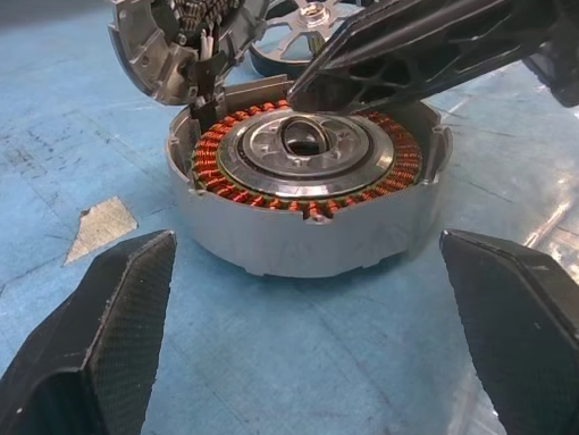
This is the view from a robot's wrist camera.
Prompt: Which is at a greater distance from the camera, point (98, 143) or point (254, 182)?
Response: point (98, 143)

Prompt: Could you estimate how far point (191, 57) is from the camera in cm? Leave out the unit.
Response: 15

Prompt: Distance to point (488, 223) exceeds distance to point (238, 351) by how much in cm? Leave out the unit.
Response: 4

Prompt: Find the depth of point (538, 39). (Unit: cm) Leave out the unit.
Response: 11

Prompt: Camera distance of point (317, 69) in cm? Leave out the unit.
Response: 13

